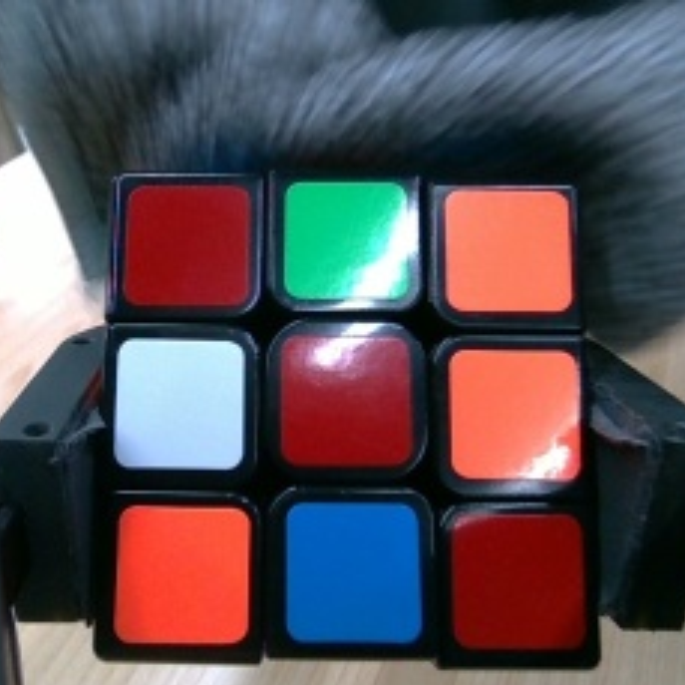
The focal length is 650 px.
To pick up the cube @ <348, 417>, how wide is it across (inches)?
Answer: 0.8 in or so.
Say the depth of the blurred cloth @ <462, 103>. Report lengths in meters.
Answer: I'd say 0.093 m.
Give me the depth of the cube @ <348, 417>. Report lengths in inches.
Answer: Estimated at 3.2 in.
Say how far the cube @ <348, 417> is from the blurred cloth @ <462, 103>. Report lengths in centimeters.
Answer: approx 4.9 cm
